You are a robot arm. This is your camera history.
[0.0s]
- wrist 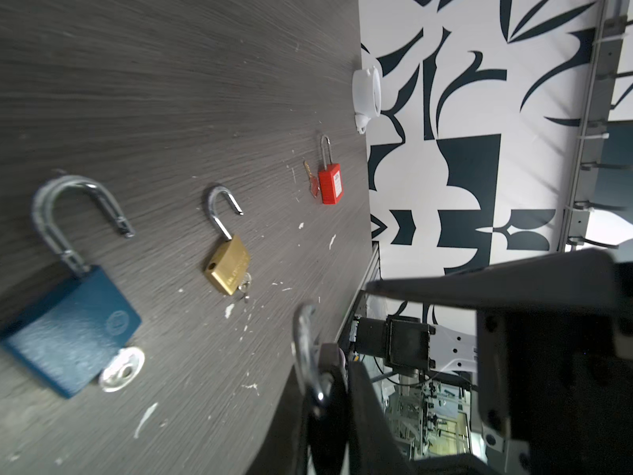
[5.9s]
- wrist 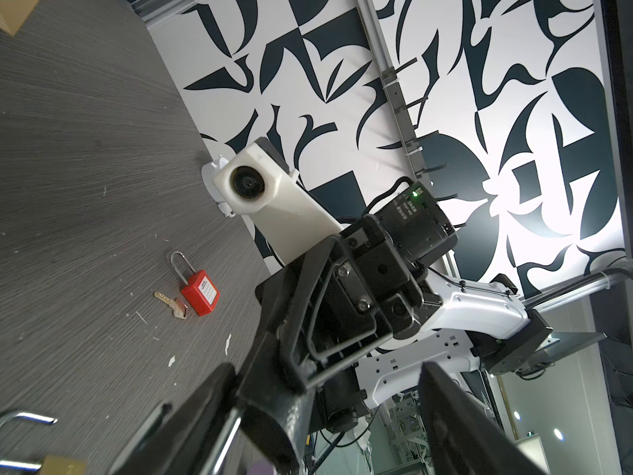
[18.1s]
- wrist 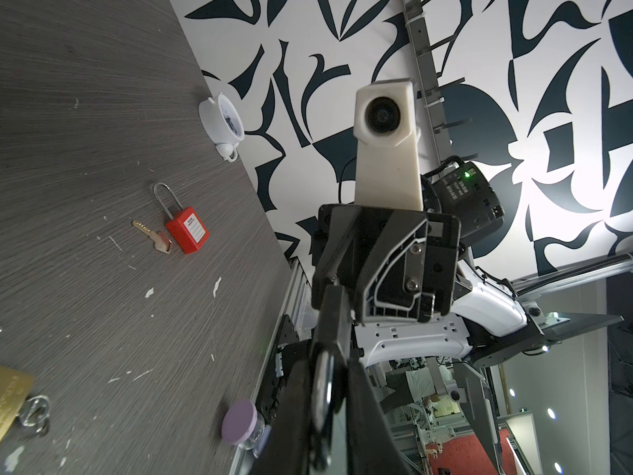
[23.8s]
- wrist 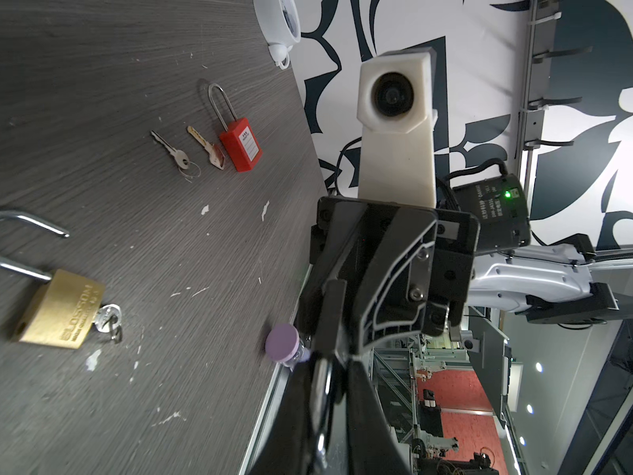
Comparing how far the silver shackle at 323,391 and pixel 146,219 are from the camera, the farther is pixel 146,219.
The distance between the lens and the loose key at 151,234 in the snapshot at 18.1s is 30.9 centimetres.
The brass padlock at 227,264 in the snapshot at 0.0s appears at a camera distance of 19.5 centimetres.
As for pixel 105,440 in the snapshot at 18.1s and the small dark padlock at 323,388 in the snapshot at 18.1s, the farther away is pixel 105,440 in the snapshot at 18.1s.
